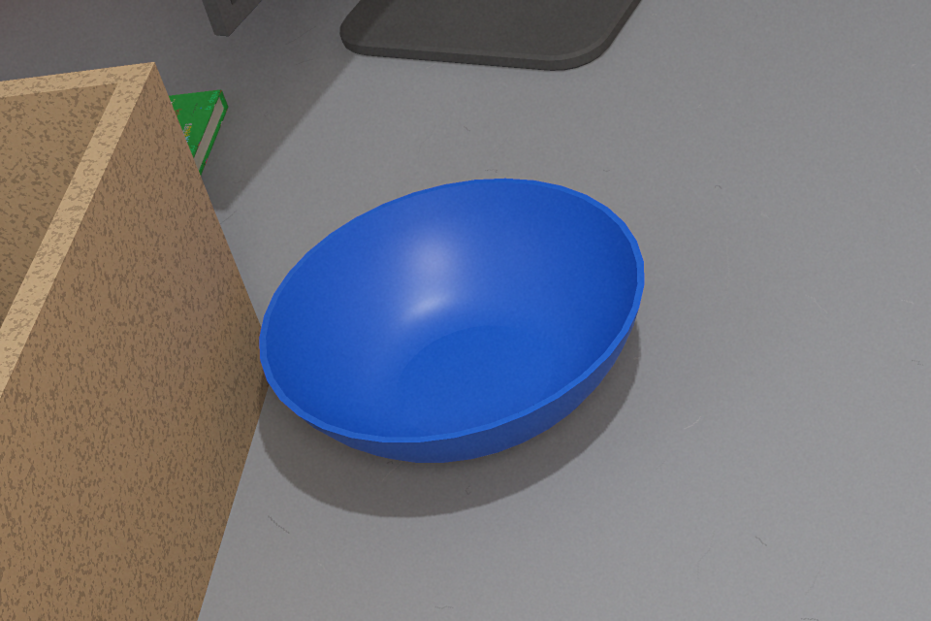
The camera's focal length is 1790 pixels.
Input: From where this photo was taken, how far away is the bowl near x=454, y=318, in cm?
Output: Around 82.5 cm
Input: I'm trying to figure out how much farther back the point at x=182, y=492 is than the point at x=61, y=593. Any idea, in cm?
Output: Around 10.6 cm
Input: The point at x=120, y=546 — depth, in cm?
Output: Around 66.5 cm
Input: Give me the depth of the point at x=168, y=435. In cm, please.
Output: Around 71.4 cm
Input: Need depth of the point at x=135, y=69 from the camera. In cm, please.
Output: Around 73.1 cm
Input: i need the depth for the point at x=32, y=293
In cm, please.
Output: Around 62.8 cm
